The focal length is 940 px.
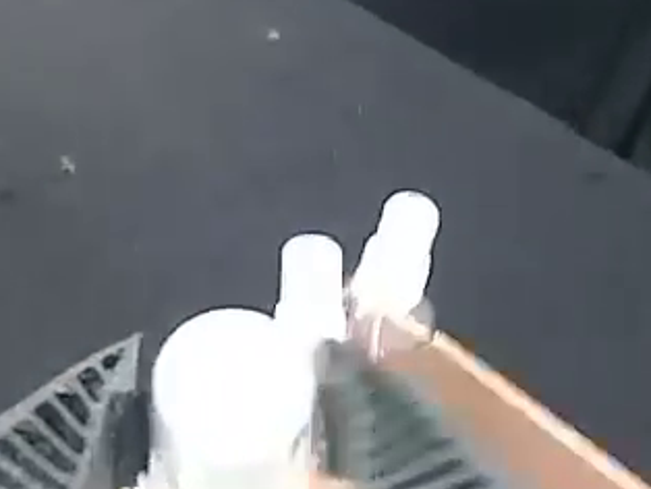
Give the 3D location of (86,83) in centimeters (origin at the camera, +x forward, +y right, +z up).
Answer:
(48.8, -12.7, 8.5)

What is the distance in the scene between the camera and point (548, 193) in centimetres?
48.4

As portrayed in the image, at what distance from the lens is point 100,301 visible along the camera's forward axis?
0.42 metres

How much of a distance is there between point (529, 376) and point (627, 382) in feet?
0.14

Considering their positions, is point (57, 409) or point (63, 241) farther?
point (63, 241)

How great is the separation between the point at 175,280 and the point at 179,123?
9.3 cm

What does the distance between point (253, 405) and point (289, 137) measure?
0.37 m

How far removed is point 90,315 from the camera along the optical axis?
416mm

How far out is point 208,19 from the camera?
523 mm

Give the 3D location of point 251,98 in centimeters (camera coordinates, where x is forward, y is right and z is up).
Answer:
(49.5, -3.9, 7.7)

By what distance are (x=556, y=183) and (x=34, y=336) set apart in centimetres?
26.6

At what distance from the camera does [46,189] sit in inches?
17.70

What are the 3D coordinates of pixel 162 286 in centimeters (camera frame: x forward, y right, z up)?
(42.9, -7.5, -2.0)

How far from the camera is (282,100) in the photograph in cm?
49.6

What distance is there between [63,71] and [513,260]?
9.90 inches

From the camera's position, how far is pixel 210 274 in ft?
1.43

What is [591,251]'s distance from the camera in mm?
468

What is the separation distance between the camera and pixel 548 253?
0.47 meters

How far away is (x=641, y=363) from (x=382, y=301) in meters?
0.16
